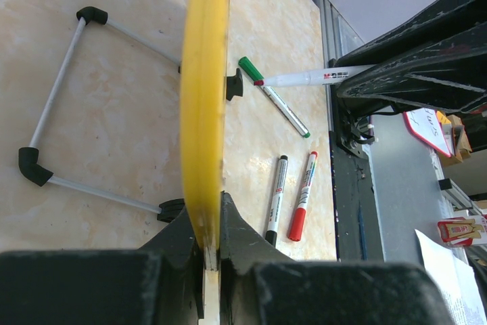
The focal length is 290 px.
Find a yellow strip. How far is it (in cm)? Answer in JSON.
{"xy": [202, 87], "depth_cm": 6.6}
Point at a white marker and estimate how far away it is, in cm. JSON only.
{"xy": [320, 77], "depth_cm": 18.3}
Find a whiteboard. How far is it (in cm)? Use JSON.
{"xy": [421, 120], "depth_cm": 76.6}
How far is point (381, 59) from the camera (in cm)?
17.4
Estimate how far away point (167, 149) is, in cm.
25.5
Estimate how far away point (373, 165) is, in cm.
52.7
